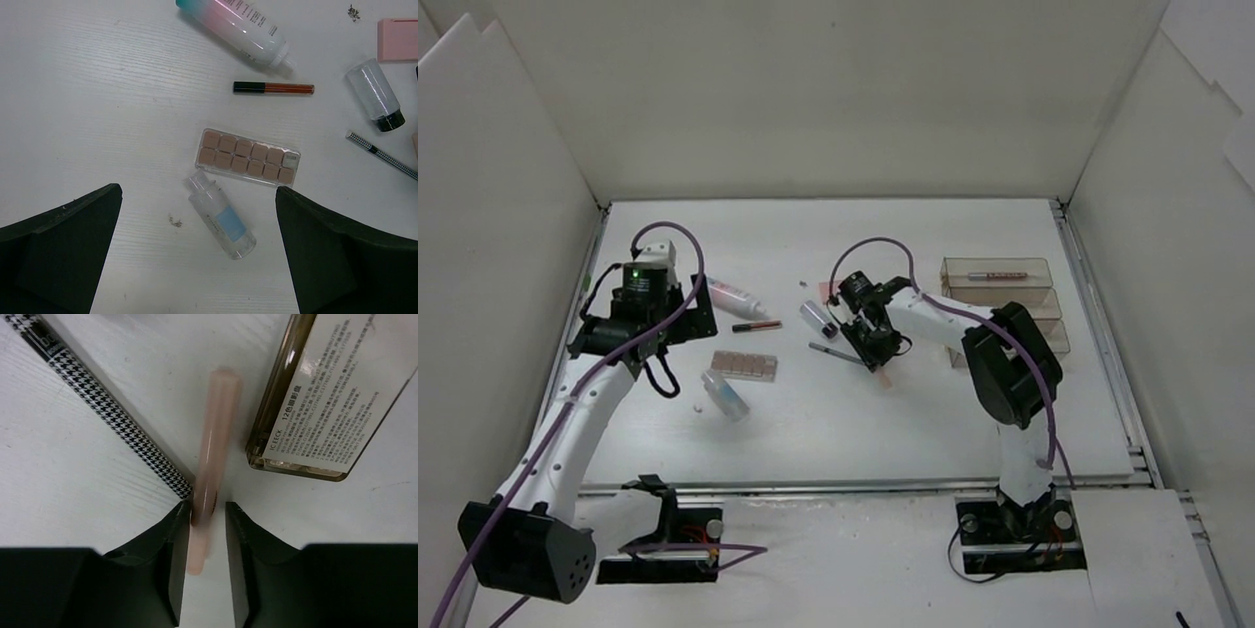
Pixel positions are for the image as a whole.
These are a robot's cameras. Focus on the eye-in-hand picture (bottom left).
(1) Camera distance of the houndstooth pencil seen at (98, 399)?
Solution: That's 107 millimeters.
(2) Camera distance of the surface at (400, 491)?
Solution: That's 148 millimeters.
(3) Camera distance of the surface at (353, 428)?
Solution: That's 112 millimeters.
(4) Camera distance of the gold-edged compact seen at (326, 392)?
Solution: That's 103 millimeters.
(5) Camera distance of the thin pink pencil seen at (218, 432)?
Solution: That's 118 millimeters.
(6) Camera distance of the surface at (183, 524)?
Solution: That's 118 millimeters.
